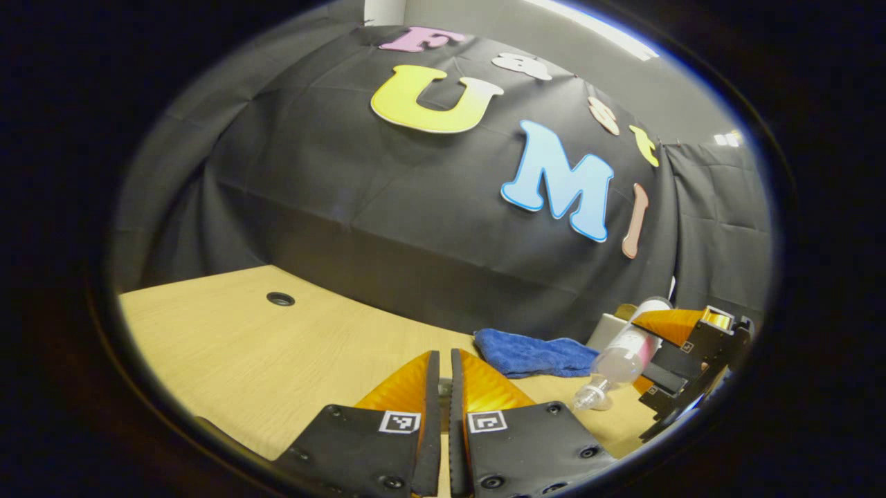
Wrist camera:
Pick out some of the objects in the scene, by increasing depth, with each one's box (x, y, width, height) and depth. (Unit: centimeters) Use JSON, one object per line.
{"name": "blue towel", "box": [474, 329, 125, 49], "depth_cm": 37.8}
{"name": "yellow letter U", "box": [371, 65, 133, 68], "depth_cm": 46.4}
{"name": "white box", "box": [586, 313, 41, 39], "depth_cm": 49.6}
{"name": "blue letter M", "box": [501, 120, 112, 122], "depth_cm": 53.8}

